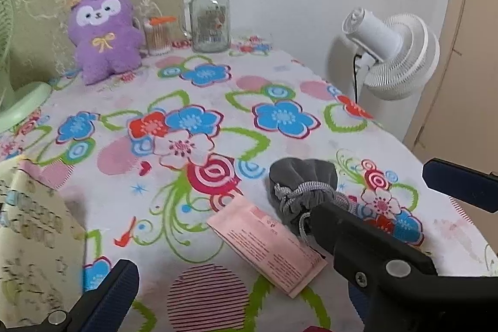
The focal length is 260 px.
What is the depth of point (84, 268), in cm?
18.3
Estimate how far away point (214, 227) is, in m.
0.21
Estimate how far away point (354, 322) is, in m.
0.16
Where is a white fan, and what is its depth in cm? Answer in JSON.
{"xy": [398, 63], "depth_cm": 55.1}
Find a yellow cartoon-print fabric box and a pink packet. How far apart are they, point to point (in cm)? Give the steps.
Yellow cartoon-print fabric box: at (35, 268), depth ≈ 11.1 cm
Pink packet: at (256, 236), depth ≈ 19.6 cm
Difference in the image plane ≈ 12.9 cm
Depth difference = 19.6 − 11.1 = 8.5 cm
Distance = √(difference in the image plane² + depth difference²) = √(12.9² + 8.5²) = 15.4 cm
